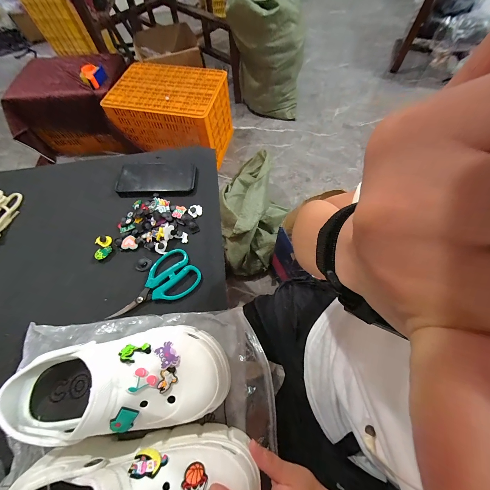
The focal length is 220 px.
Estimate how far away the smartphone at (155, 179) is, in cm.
46.4
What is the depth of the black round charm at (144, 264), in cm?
38.9
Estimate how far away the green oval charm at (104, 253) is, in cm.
39.6
